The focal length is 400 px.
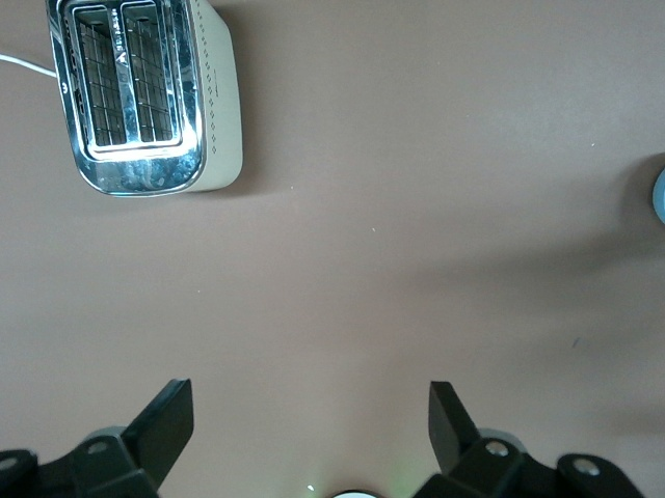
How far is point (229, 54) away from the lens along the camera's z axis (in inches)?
21.47

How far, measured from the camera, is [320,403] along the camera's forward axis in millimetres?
676

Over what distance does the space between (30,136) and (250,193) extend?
0.353m

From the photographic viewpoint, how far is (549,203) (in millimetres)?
597

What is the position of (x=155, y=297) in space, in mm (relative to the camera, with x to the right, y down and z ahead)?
(-295, 72, 655)

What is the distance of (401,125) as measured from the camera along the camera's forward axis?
587mm

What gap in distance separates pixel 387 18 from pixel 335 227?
30.6 cm

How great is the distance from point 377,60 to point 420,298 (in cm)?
35.9

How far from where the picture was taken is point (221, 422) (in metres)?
0.692

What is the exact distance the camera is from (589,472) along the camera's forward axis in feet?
0.304

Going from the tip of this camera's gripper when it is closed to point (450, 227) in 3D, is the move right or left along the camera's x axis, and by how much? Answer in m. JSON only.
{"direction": "right", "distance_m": 0.184}

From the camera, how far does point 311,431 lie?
0.686 m

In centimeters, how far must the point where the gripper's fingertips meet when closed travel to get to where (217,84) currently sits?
44.1

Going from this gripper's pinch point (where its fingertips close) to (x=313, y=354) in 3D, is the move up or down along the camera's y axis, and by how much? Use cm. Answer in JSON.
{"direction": "down", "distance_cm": 10.3}

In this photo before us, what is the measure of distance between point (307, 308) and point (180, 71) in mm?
377

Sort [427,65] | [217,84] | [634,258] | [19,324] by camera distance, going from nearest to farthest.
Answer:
[217,84]
[427,65]
[634,258]
[19,324]

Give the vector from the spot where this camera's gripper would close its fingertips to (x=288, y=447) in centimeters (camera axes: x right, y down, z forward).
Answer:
(-7.2, 27.5, 53.0)

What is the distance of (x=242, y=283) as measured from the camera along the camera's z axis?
0.644 m

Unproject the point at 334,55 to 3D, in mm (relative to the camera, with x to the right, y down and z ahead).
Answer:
(-2, -284, 573)

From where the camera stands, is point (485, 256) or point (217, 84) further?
point (485, 256)

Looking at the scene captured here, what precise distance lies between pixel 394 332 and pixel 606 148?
16.31 inches

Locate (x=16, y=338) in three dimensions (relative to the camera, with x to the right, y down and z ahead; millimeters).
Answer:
(-545, 146, 681)

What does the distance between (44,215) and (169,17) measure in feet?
1.344

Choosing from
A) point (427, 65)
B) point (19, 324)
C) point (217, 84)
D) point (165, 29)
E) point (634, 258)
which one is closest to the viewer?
point (165, 29)

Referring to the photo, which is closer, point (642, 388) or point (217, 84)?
point (217, 84)

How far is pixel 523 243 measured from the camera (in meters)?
0.610

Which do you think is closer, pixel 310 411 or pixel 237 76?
pixel 237 76
